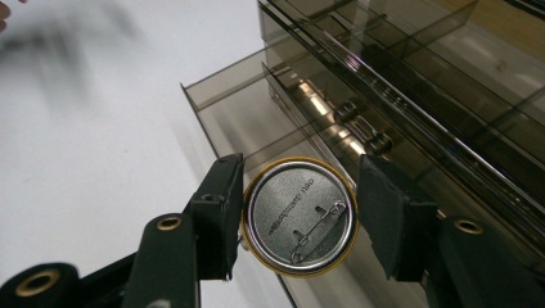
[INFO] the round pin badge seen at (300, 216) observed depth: 8.6 cm
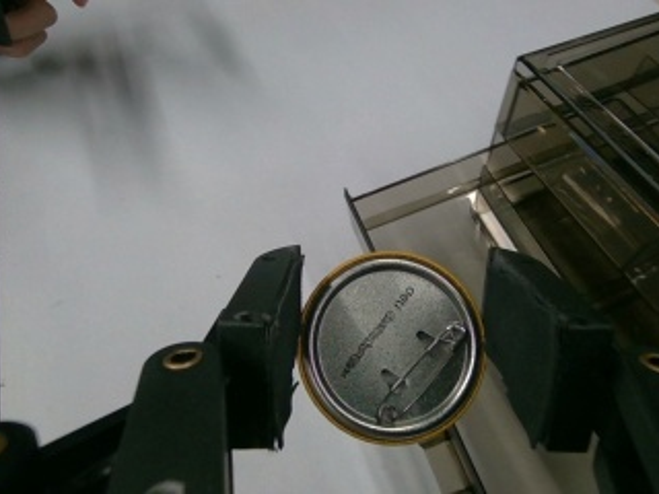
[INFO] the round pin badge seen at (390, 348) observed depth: 8.6 cm
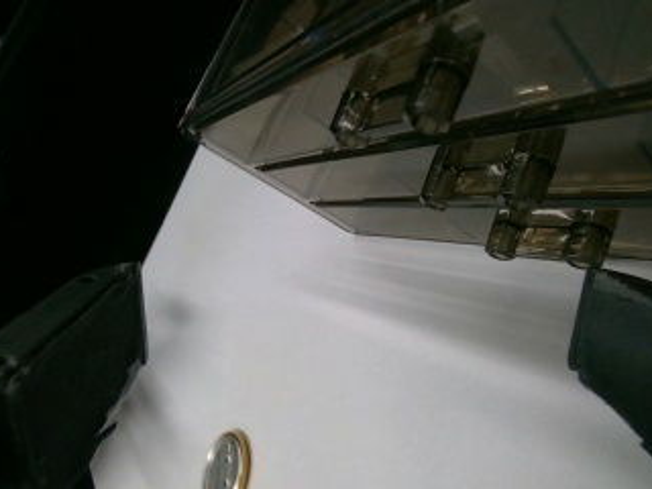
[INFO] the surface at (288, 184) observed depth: 19.7 cm
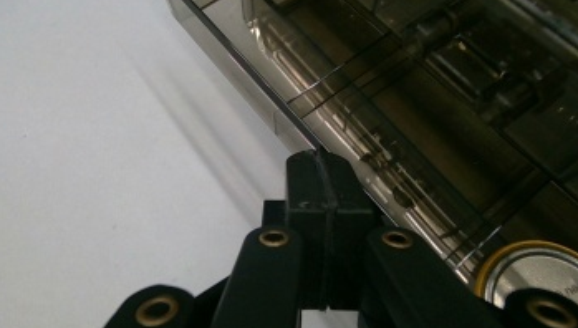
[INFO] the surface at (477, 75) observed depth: 8.7 cm
